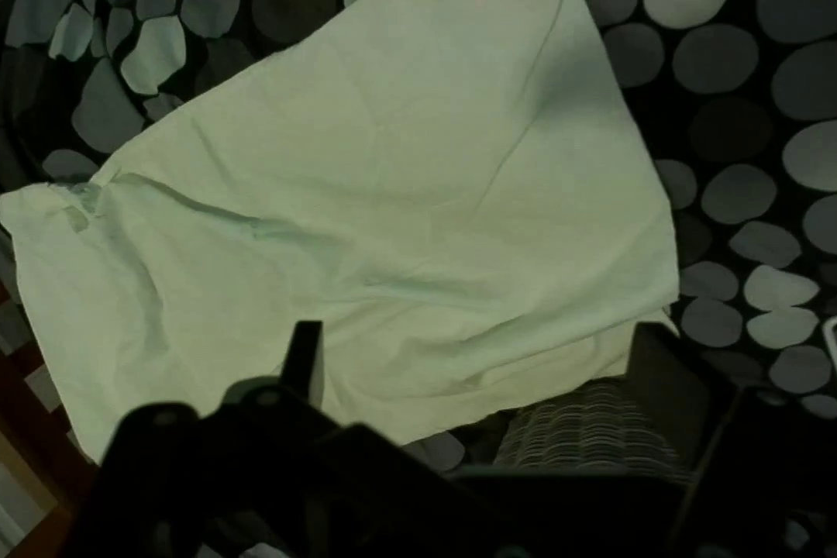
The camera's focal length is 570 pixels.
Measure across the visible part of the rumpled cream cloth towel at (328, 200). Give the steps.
Real size ≈ 39.0 cm
Edges: (279, 52), (408, 443)
Apparent size = √((408 − 279)² + (443 − 52)²) = 412 px
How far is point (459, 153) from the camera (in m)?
0.41
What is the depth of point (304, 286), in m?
0.52
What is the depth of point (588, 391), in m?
0.48
